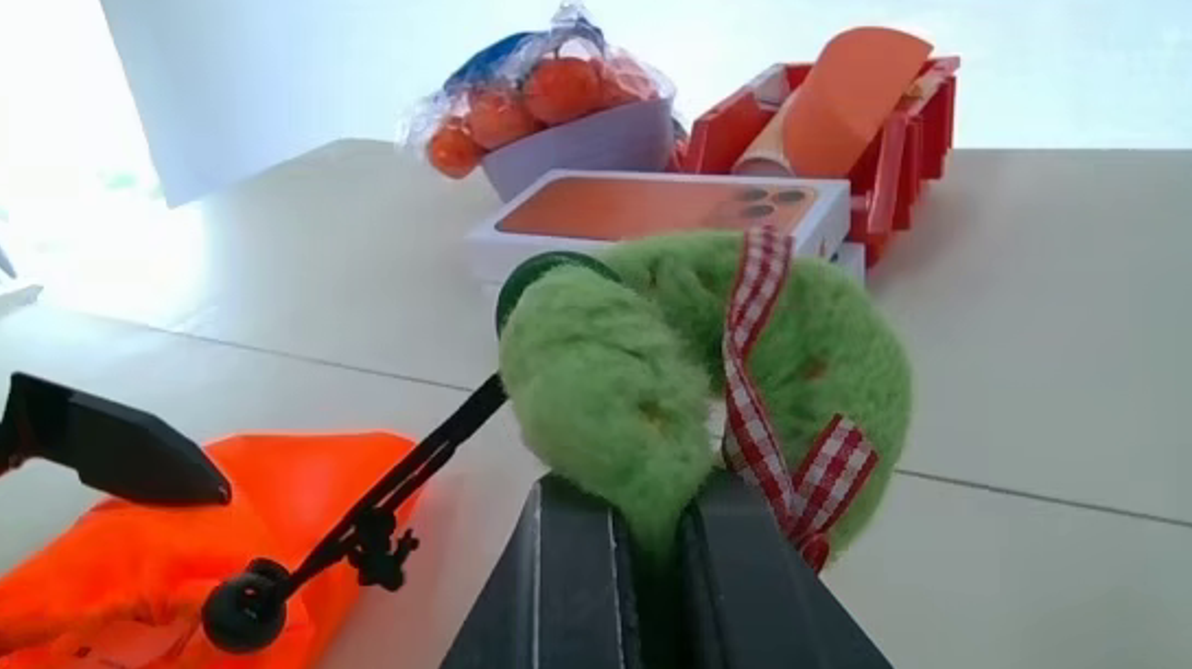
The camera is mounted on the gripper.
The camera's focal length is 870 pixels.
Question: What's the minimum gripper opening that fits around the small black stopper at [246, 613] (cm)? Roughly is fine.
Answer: Just about 2 centimeters.

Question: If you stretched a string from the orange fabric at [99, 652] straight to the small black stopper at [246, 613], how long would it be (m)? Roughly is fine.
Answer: 0.07 meters

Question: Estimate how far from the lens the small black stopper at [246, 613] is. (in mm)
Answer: Close to 188 millimeters.

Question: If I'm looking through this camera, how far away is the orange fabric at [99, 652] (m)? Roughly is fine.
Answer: Estimated at 0.22 meters.

